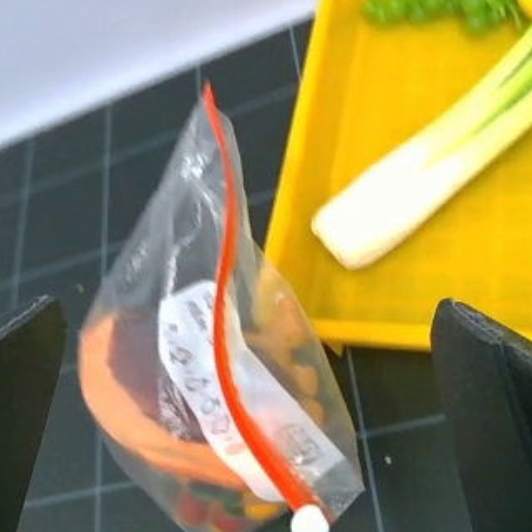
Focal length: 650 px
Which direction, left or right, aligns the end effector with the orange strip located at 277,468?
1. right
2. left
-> 1
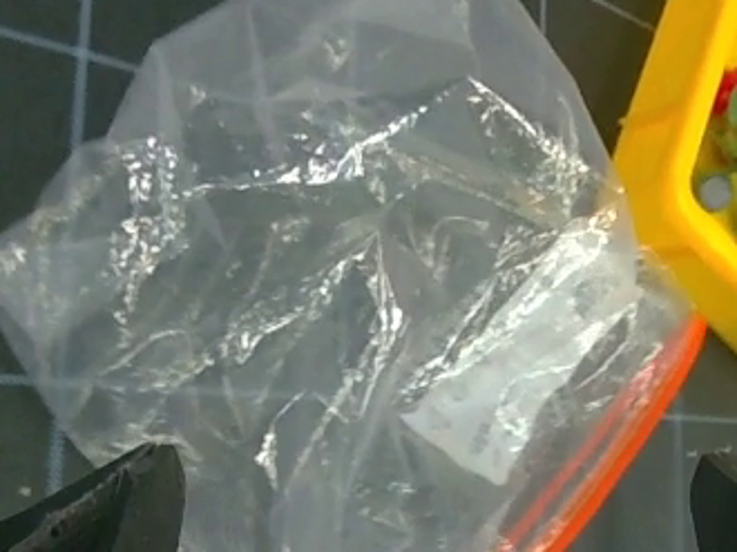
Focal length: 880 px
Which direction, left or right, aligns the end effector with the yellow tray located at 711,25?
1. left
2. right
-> 2
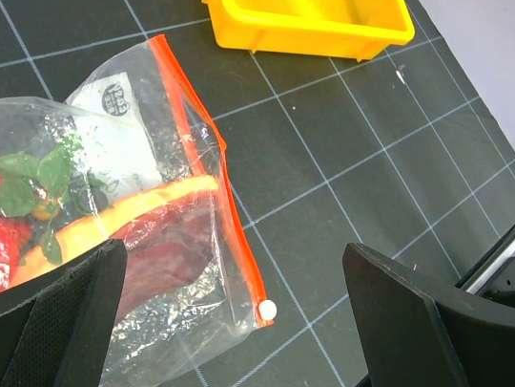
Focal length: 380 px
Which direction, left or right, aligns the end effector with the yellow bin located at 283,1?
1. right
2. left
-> 1
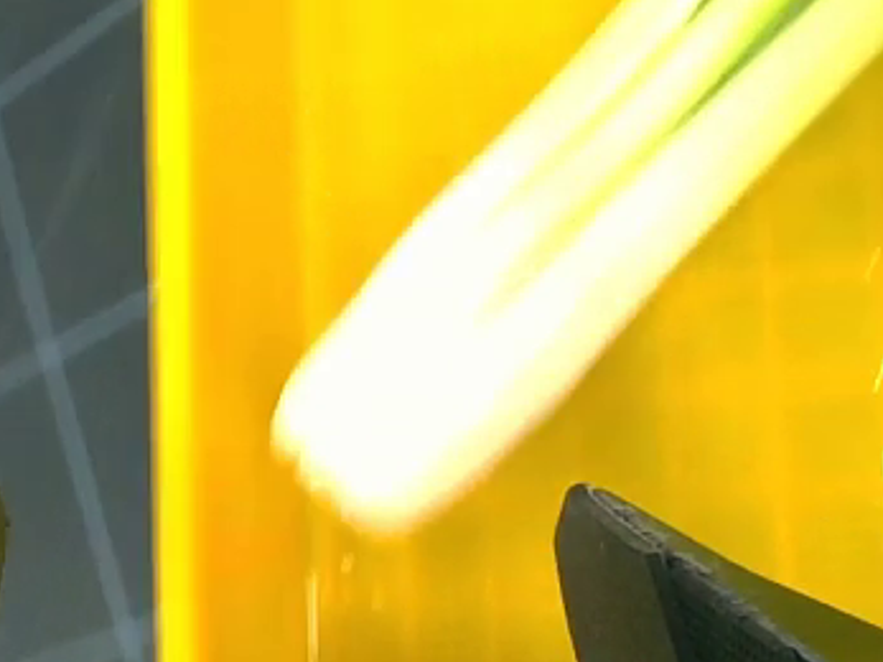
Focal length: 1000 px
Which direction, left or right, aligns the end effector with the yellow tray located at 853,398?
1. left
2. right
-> 2
